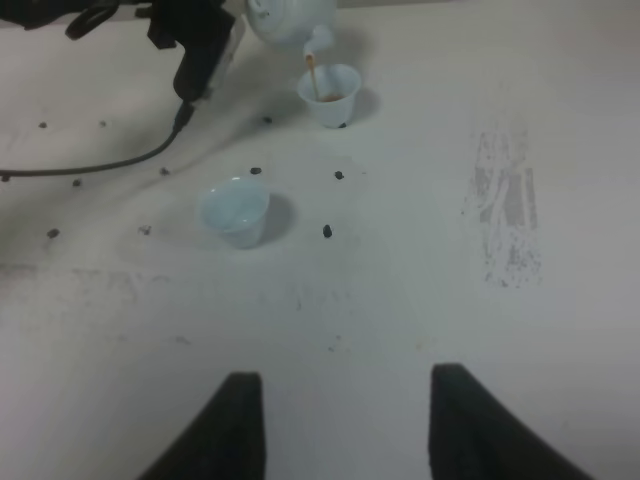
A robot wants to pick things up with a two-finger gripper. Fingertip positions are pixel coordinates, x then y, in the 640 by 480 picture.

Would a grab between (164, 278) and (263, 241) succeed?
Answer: No

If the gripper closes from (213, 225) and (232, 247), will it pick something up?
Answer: No

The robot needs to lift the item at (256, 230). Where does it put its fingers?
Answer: [[193, 243], [288, 210]]

